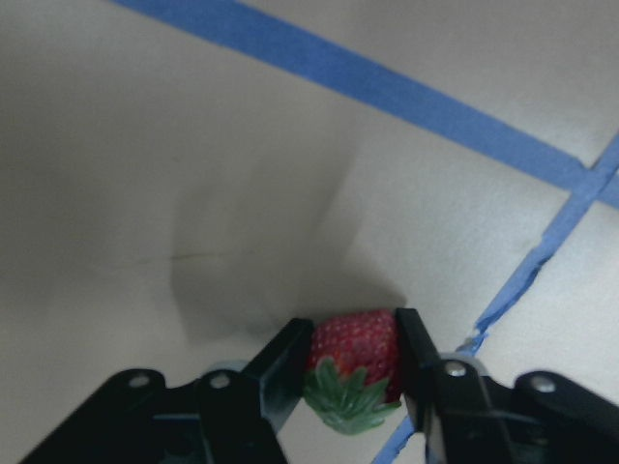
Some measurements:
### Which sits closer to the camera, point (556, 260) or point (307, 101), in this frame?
point (307, 101)

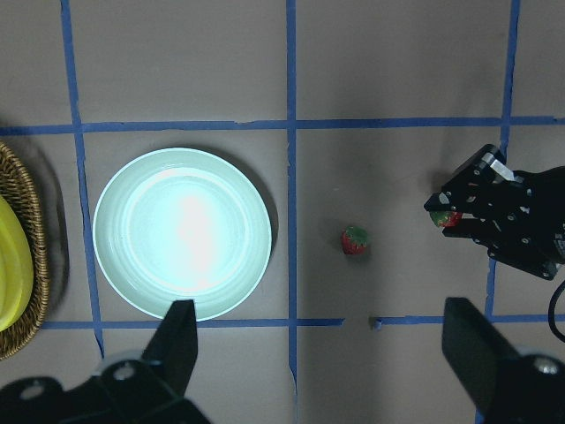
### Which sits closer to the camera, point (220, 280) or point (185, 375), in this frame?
point (185, 375)

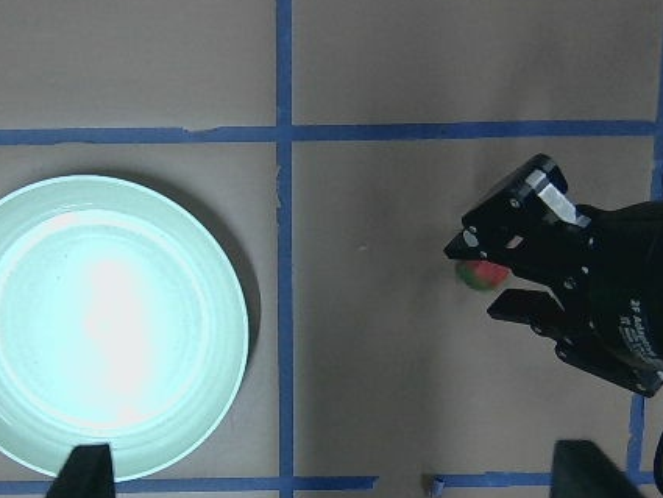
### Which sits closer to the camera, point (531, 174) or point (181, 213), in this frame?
point (531, 174)

